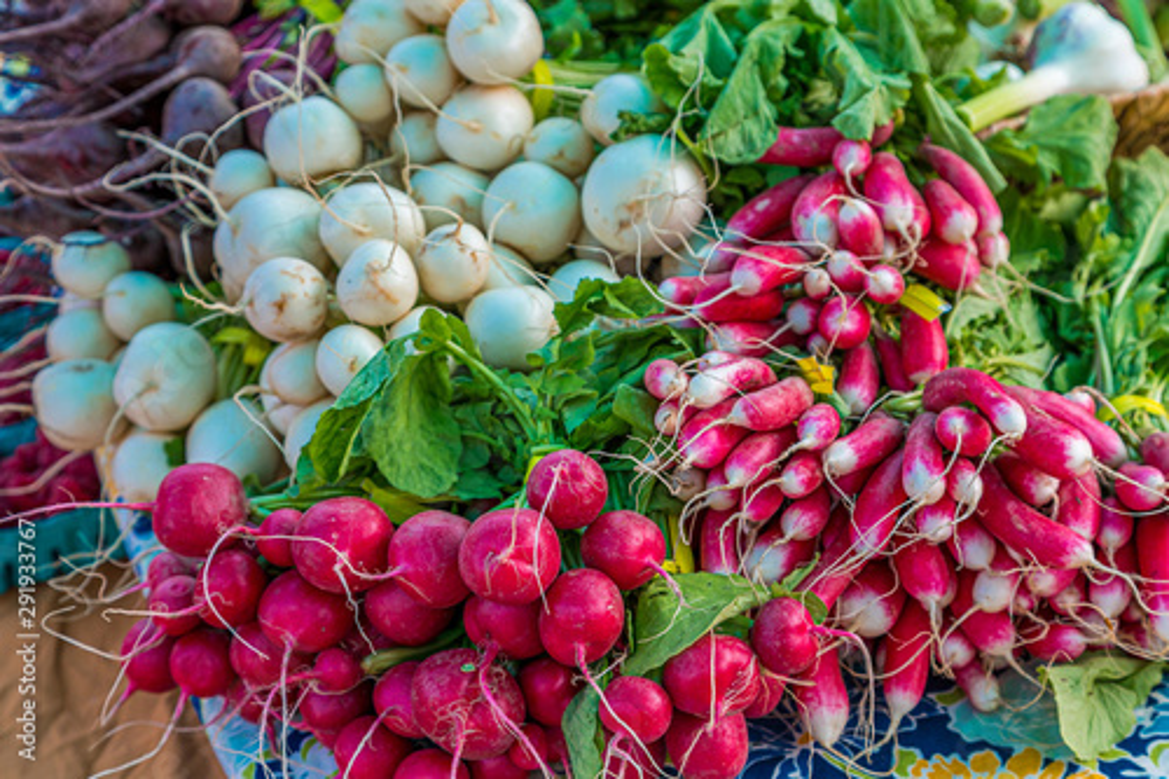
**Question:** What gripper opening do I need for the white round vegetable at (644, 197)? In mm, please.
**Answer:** My estimate is 55 millimetres.

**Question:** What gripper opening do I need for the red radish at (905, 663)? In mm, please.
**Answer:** My estimate is 17 millimetres.

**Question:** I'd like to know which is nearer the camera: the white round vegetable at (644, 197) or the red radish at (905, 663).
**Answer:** The red radish, by the look of it.

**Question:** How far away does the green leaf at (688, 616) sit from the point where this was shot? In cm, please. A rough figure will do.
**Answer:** I'd say 32 centimetres.

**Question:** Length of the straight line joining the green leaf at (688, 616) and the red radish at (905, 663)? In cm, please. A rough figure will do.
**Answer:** 10 centimetres or so.

